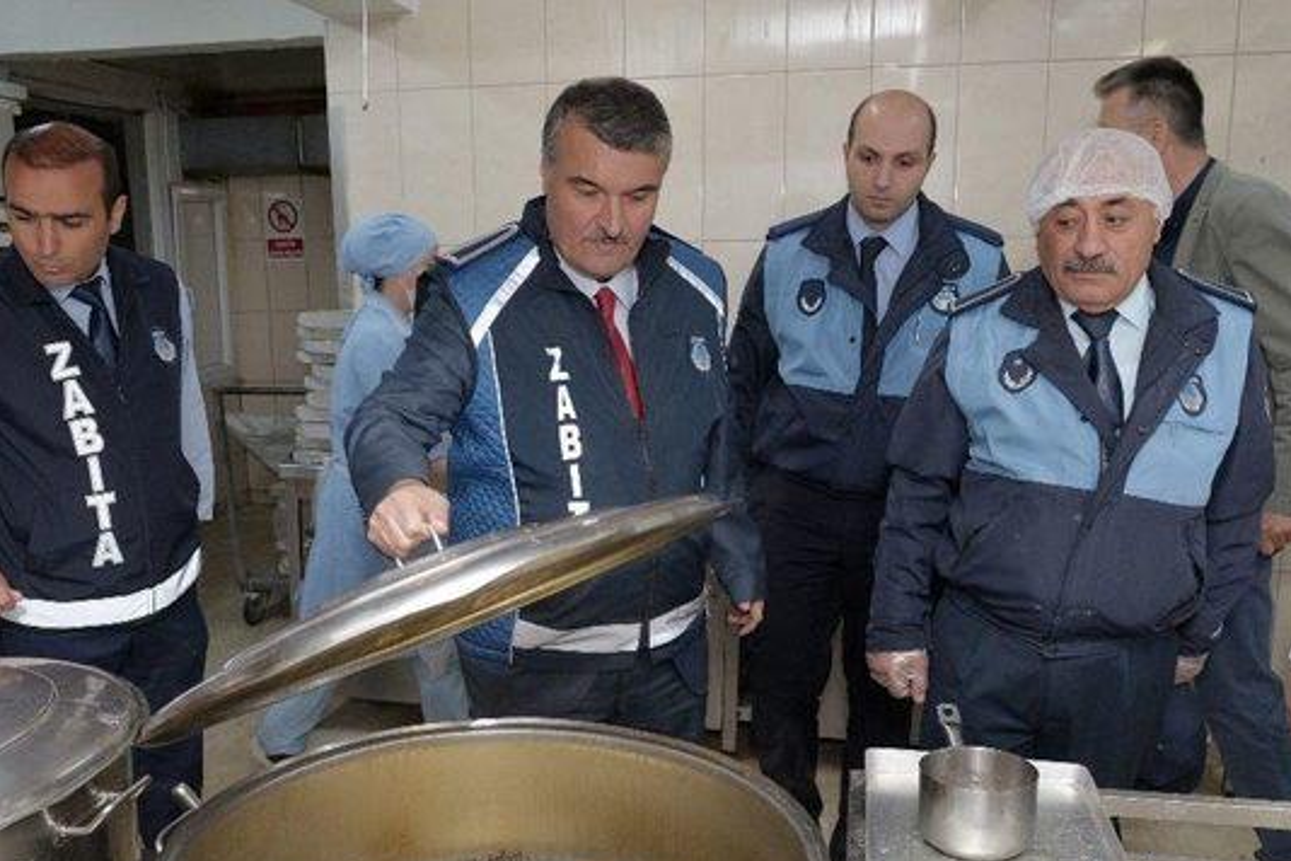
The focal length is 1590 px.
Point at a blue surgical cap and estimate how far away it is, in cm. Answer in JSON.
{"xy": [385, 245], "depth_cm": 351.1}
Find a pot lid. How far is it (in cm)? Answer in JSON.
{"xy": [431, 603], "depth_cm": 137.9}
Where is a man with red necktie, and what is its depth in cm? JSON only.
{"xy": [574, 424], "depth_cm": 215.1}
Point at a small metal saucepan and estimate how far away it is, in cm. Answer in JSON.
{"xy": [975, 796], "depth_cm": 158.0}
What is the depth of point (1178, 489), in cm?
214.5
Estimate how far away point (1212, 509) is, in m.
2.246
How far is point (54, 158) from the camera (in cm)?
231.9
